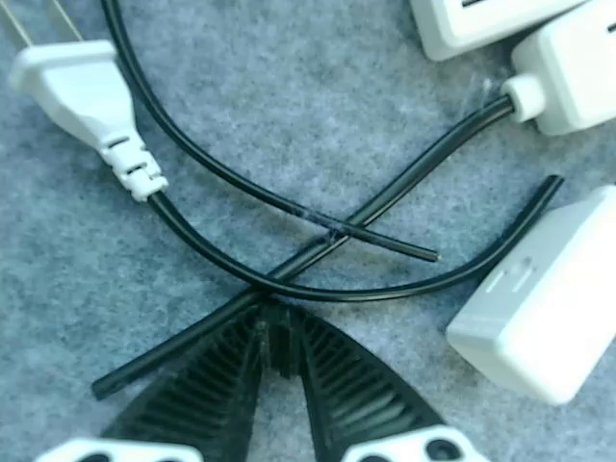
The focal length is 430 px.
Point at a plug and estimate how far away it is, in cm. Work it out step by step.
Location: (73, 79)
Edge pixels: (55, 124), (114, 60)
Size in pixels = √((114 − 55)² + (124 − 60)²) = 87 px
True size ≈ 2.1 cm
Distance from the camera = focal length × true size ÷ size in pixels = 430 × 2.1 ÷ 87 = 10.4 cm
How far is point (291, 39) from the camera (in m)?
0.12
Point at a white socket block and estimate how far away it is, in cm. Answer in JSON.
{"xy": [535, 327], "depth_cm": 8.9}
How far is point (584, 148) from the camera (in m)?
0.12
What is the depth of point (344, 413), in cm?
8.4
